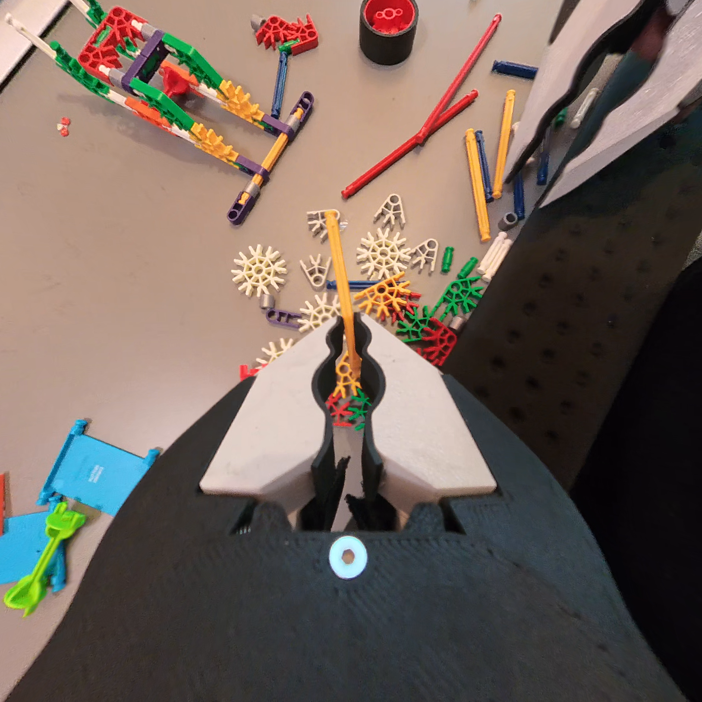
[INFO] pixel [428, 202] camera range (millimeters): 221
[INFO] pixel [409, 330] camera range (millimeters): 203
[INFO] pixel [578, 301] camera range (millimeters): 190
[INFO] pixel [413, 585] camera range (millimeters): 46
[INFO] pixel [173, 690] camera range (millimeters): 37
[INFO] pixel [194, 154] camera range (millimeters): 226
